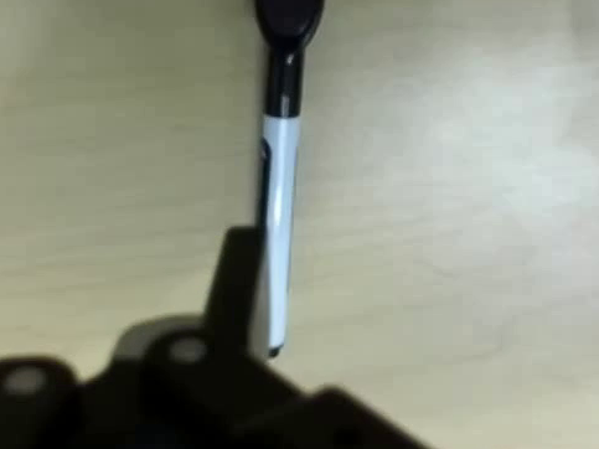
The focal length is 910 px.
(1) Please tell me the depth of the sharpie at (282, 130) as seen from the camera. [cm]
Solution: about 25 cm
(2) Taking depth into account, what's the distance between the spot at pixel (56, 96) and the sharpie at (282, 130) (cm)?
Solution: about 6 cm
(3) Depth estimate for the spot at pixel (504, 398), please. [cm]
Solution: about 29 cm
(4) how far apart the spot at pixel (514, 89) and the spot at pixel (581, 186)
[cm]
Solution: about 4 cm
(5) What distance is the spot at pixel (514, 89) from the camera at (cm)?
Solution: about 25 cm
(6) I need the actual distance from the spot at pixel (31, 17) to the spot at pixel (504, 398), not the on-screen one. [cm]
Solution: about 18 cm
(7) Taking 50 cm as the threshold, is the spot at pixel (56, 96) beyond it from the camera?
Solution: no
